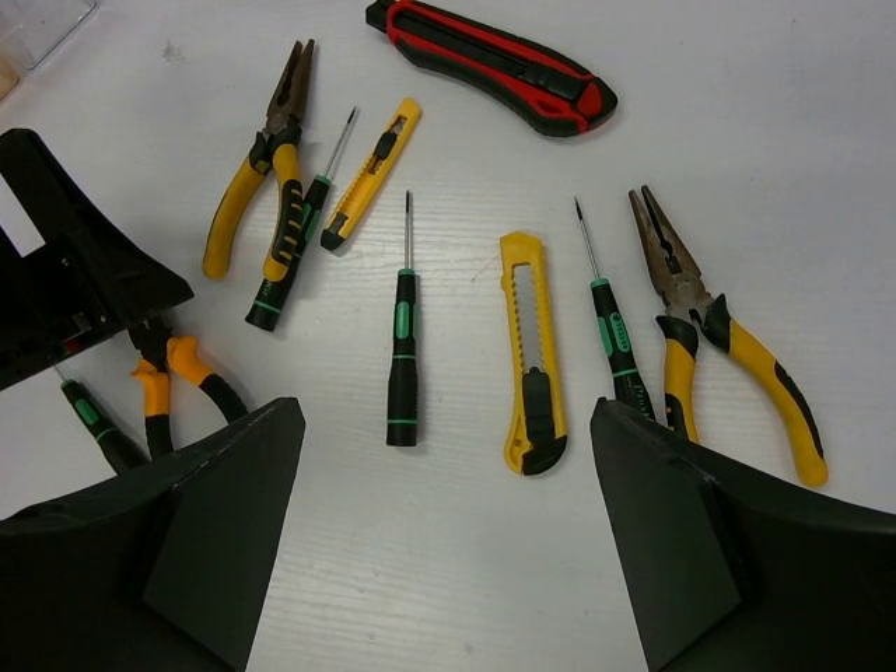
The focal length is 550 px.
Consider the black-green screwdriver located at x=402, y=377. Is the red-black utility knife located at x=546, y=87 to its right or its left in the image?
Right.
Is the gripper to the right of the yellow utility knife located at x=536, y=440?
No.
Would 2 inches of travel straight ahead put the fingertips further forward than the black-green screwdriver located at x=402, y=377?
No.
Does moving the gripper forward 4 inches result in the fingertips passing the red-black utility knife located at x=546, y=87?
No.
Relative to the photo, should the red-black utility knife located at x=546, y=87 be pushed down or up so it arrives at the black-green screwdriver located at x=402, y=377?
Down.
